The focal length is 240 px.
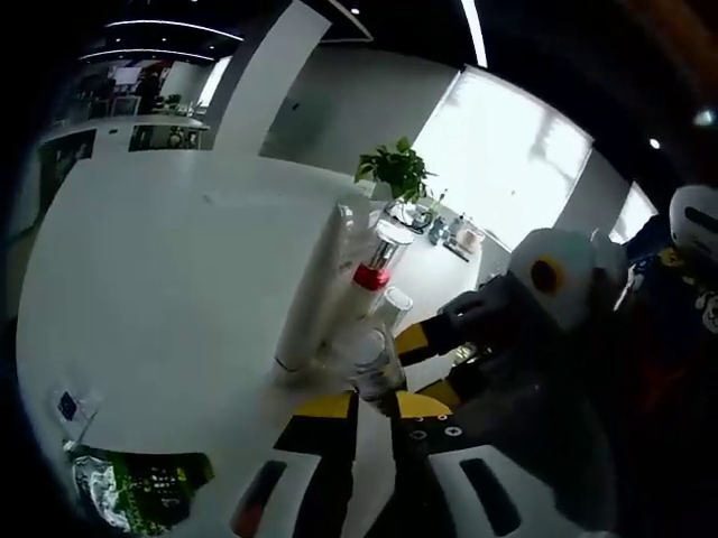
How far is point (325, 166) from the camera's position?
2.61m

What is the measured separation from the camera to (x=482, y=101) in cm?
177.5

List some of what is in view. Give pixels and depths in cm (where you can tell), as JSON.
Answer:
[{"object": "white table", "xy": [168, 258], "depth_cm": 24.4}, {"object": "green packet", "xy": [135, 488]}, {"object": "potted plant", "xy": [393, 168], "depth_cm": 104.6}]

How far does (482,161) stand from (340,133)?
5.450ft

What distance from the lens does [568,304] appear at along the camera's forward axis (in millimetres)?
107

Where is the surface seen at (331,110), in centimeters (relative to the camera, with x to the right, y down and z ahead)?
(-48.6, -215.6, 235.5)

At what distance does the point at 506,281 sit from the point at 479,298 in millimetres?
27

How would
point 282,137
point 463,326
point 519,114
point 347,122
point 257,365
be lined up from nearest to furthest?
1. point 463,326
2. point 257,365
3. point 519,114
4. point 347,122
5. point 282,137

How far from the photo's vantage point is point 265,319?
0.869 feet

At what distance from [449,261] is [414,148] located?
1.93 metres

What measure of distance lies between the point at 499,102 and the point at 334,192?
2307mm

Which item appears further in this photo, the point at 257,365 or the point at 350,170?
the point at 350,170

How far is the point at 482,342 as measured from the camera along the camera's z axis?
17.5 centimetres

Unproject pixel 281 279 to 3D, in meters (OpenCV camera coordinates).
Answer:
(-0.135, -0.005, 0.339)

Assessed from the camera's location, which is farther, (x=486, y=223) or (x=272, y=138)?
(x=272, y=138)

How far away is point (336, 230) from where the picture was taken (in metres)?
0.12

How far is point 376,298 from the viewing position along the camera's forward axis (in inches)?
8.07

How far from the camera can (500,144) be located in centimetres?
187.8
